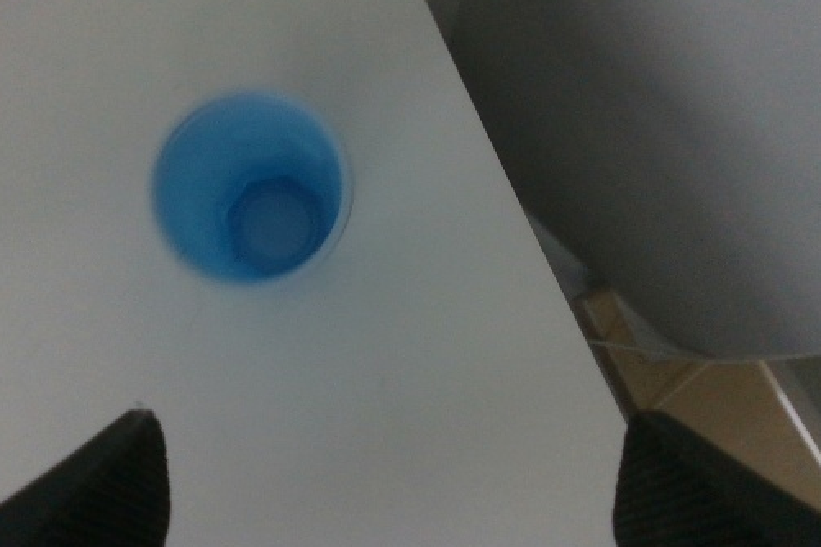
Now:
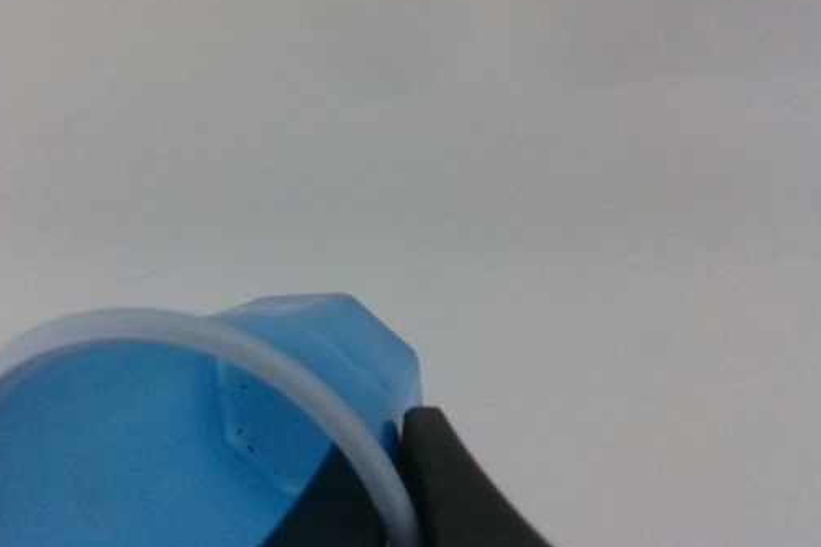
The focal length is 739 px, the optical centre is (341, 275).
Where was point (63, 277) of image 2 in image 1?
out of view
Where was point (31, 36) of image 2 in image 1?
out of view
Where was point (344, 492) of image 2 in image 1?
on the gripper
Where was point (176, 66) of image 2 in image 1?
out of view
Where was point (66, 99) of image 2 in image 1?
out of view
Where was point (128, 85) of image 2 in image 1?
out of view
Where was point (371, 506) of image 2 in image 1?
on the gripper
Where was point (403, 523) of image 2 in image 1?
on the gripper
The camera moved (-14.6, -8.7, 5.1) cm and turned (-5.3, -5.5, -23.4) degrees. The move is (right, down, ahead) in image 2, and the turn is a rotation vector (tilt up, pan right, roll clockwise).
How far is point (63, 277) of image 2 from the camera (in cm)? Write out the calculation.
Match in image 1: out of view, so can't triangulate
Depth ≈ 30.3 cm
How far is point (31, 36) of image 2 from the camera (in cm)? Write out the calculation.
Match in image 1: out of view, so can't triangulate
Depth ≈ 31.2 cm
